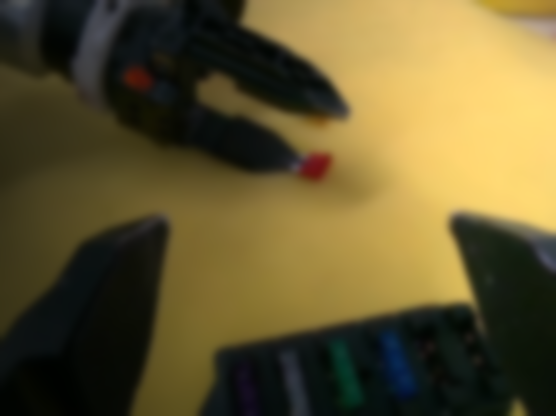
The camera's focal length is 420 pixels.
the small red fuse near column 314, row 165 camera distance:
24.7 cm
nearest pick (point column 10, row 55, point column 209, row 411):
point column 209, row 411
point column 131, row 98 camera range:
19.5 cm
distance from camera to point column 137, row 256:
8.3 cm
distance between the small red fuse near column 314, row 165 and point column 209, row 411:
14.4 cm
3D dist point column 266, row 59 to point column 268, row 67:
0.9 cm
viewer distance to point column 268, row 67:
18.0 cm
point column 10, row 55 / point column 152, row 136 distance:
7.6 cm
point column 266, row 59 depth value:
18.7 cm
